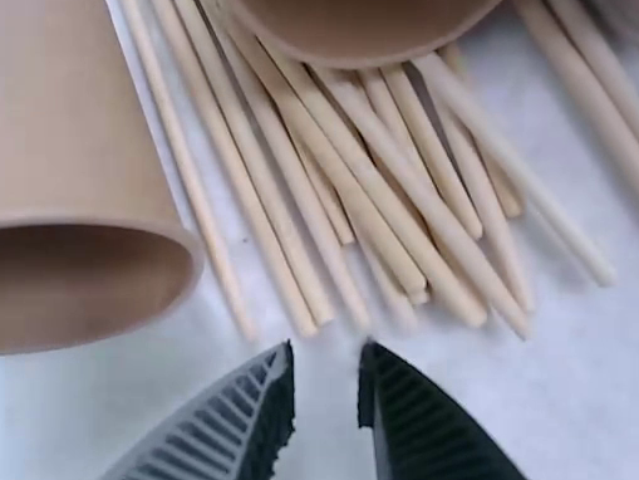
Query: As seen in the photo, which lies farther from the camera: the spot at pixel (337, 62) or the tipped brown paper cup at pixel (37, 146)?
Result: The farther one is the spot at pixel (337, 62).
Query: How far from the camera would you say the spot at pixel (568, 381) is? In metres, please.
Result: Depth: 0.130 m.
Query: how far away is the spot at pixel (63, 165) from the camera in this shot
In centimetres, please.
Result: Close to 10.1 cm.
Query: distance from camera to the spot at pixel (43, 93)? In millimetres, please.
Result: Approximately 108 mm.
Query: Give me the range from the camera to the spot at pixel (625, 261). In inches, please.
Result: Approximately 5.1 in.
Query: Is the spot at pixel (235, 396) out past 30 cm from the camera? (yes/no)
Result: no
